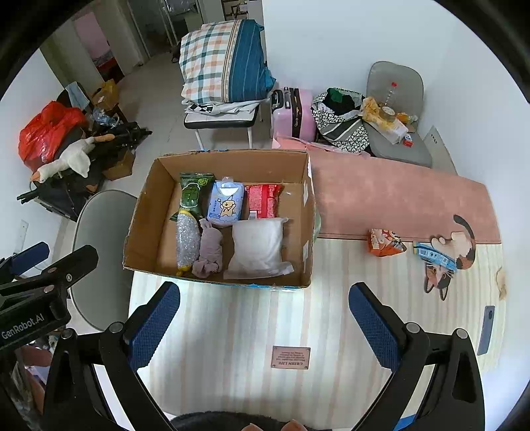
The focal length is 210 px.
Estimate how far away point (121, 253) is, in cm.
43.6
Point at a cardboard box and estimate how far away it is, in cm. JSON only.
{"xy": [146, 239], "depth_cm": 38.2}
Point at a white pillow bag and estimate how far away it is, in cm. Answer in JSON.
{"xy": [260, 250], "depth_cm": 35.3}
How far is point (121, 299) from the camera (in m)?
0.401
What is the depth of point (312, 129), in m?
0.954
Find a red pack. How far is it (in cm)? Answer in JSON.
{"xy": [263, 201], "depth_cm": 41.0}
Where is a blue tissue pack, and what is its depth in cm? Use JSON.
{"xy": [227, 204], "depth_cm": 42.9}
